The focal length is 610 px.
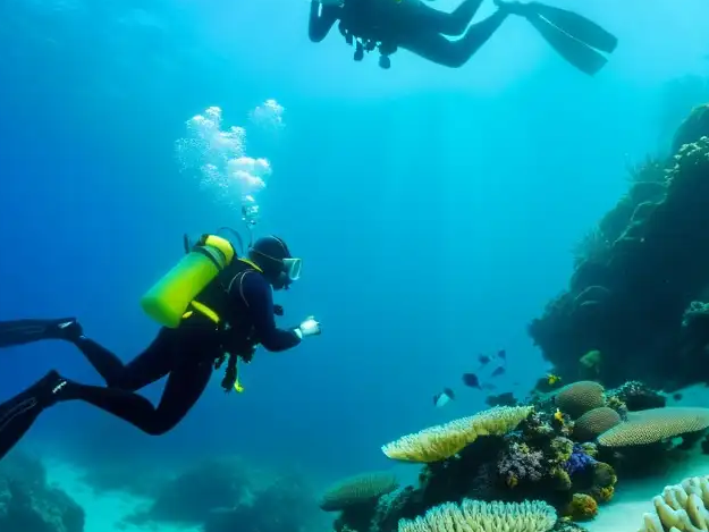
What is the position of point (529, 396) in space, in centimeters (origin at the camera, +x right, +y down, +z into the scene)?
(296, 221, 1089)

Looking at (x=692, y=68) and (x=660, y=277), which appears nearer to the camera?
(x=660, y=277)

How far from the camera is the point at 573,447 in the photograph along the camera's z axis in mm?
6193

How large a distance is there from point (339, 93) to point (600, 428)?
5796 centimetres

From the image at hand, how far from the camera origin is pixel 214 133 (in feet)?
190

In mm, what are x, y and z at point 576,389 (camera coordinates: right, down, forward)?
(2568, 1423, 7438)

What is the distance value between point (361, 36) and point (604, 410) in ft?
20.1

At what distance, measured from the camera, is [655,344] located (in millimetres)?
11258

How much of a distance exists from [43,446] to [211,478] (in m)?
16.6

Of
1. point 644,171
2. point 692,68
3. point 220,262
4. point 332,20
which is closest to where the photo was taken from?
point 220,262

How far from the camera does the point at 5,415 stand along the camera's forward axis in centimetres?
536

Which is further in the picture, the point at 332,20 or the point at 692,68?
the point at 692,68

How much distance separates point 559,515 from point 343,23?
7.13 meters

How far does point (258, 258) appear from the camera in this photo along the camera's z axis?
20.8 ft

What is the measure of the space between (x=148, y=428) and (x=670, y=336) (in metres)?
8.88

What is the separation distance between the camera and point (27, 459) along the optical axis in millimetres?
26843

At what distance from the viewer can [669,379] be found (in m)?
10.0

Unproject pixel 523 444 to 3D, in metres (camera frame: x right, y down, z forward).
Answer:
(1.56, 1.66, 5.98)

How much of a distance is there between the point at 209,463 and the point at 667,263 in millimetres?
23727

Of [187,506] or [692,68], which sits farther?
[692,68]

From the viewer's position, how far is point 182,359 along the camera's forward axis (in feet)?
19.7

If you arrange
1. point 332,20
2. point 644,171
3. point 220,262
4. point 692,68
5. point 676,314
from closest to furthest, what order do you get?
point 220,262, point 332,20, point 676,314, point 644,171, point 692,68

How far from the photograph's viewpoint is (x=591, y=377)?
1160cm
